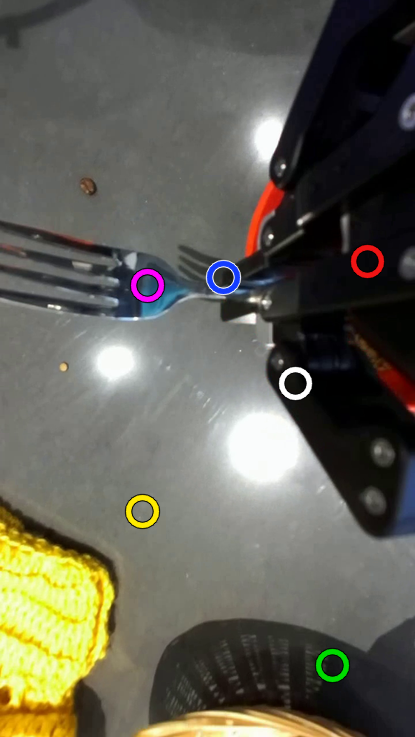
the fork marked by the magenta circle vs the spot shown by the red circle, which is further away fork marked by the magenta circle
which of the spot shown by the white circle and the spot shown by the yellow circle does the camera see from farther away spot shown by the yellow circle
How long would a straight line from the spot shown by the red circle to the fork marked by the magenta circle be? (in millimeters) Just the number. 88
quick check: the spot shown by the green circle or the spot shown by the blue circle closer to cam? spot shown by the blue circle
